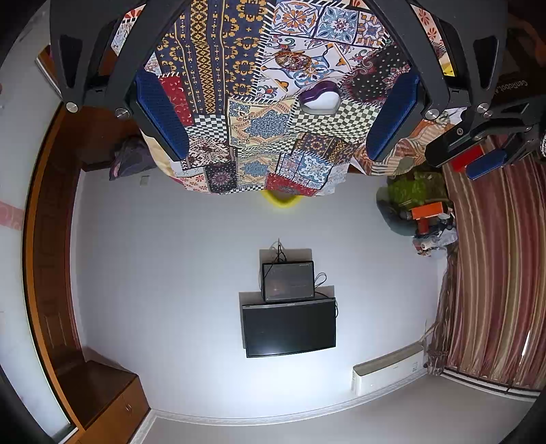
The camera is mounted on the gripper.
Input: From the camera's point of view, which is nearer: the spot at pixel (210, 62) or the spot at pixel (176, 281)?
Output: the spot at pixel (210, 62)
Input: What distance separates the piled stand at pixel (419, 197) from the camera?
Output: 57.1 in
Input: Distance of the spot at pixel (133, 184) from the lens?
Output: 60.7 in
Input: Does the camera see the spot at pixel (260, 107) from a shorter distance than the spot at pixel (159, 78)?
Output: no
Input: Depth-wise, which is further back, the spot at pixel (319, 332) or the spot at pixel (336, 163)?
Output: the spot at pixel (319, 332)
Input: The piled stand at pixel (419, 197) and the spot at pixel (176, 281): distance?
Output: 80.7 in
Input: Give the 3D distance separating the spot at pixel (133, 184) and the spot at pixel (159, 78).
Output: 64.3 in
